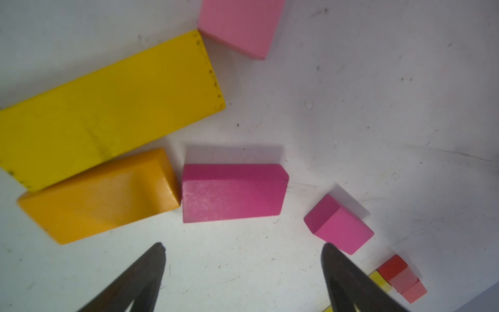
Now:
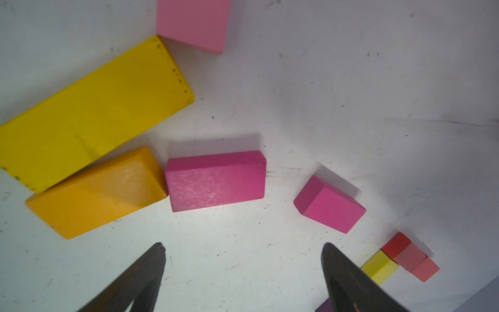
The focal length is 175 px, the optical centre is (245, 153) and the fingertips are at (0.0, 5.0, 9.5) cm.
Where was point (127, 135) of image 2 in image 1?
[147, 136]
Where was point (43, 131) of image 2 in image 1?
[49, 122]
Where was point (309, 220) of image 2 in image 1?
[315, 237]
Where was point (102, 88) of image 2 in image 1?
[127, 81]
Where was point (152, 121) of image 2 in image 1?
[178, 124]
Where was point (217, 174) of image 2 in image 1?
[236, 187]
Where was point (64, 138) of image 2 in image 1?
[73, 133]
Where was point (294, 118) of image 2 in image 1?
[319, 134]
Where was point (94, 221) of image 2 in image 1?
[94, 226]
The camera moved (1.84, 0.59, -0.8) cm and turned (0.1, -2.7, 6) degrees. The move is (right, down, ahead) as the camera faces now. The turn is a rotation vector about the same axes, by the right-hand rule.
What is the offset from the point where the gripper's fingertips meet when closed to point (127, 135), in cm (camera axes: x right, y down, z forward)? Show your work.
Same point in image 1: (147, 136)
Lens distortion: small
With the camera's turn undone = (147, 136) rotated by (-0.1, 2.7, -6) degrees = (156, 146)
Parallax in x = 156 - 127 = 29 px
Pixels from centre = 156 - 245 = -89 px
Depth = (focal length × move right - pixels from centre × move ahead) / parallax = (175 × 1.84 - (-89) × (-0.8)) / 29 = (322 - 71.2) / 29 = 250.8 / 29 = 8.6 cm
Right of the camera = (x - centre x) × depth / focal length = (127 - 245) × 8.6 / 175 = -5.8 cm
Down from the camera = (y - centre y) × depth / focal length = (135 - 153) × 8.6 / 175 = -0.9 cm
Offset = (right, down, depth) - fingertips = (-5.8, -0.9, 8.6) - (0.0, 5.0, 9.5) = (-5.8, -5.9, -0.9) cm
Between the fingers? no
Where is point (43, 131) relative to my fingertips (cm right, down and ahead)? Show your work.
Same point in image 1: (49, 122)
Lens distortion: small
With the camera's turn undone = (49, 122) rotated by (-0.1, 2.7, -6) degrees = (65, 143)
Parallax in x = 65 - 43 = 22 px
Pixels from centre = 65 - 245 = -180 px
Depth = (focal length × move right - pixels from centre × move ahead) / parallax = (175 × 1.84 - (-180) × (-0.8)) / 22 = (322 - 144) / 22 = 178 / 22 = 8.1 cm
Right of the camera = (x - centre x) × depth / focal length = (43 - 245) × 8.1 / 175 = -9.3 cm
Down from the camera = (y - centre y) × depth / focal length = (131 - 153) × 8.1 / 175 = -1.0 cm
Offset = (right, down, depth) - fingertips = (-9.3, -1.0, 8.1) - (0.0, 5.0, 9.5) = (-9.3, -6.0, -1.4) cm
Between the fingers? no
